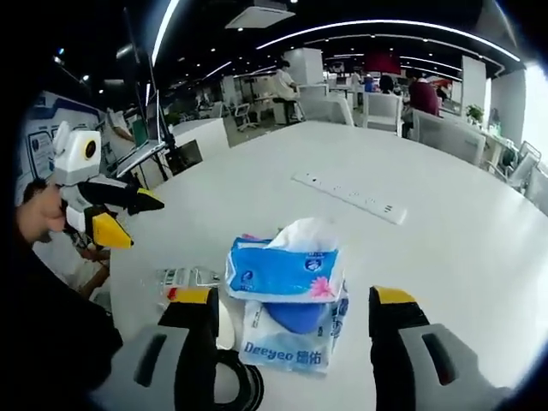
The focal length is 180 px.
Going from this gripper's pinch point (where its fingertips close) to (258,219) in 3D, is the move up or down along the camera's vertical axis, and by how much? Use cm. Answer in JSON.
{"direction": "up", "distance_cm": 3.4}

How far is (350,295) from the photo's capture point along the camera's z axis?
8.89 inches

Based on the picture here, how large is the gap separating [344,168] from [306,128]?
1.759ft

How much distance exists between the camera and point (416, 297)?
19.6 centimetres

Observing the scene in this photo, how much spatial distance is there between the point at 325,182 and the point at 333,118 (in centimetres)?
72.8

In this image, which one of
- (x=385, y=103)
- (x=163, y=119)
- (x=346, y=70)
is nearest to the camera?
(x=163, y=119)

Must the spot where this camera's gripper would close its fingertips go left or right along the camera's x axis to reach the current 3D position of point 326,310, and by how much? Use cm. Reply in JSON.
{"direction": "right", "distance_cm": 3.8}

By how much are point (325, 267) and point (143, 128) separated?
203.9 cm

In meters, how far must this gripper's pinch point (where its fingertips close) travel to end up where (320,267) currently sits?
0.097

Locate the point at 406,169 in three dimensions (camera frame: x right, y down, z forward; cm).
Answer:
(37.7, -13.0, 48.2)

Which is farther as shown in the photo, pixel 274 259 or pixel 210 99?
pixel 210 99

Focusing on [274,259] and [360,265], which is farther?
[360,265]

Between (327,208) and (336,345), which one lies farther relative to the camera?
(327,208)

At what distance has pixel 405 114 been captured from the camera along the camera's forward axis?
1892 millimetres

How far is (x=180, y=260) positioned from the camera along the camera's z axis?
30.9 cm

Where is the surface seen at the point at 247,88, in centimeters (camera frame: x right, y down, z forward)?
(-120.4, -358.3, 438.8)

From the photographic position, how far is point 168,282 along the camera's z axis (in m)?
0.212

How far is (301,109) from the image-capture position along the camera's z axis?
3.756 feet

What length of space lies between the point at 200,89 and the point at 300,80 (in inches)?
113.01

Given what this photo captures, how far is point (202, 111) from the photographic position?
399.0cm

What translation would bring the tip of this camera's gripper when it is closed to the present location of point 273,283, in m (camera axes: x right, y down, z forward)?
(-0.029, 0.034, 0.078)

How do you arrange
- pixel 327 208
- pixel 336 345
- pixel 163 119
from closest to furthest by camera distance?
pixel 336 345, pixel 327 208, pixel 163 119

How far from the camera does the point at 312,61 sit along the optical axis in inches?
134.49

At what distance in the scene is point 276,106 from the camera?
3.715 m

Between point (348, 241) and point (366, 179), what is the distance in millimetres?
230

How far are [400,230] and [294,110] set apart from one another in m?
3.897

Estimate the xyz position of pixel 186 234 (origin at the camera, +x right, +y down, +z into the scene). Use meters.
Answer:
(-0.237, 0.057, 0.368)
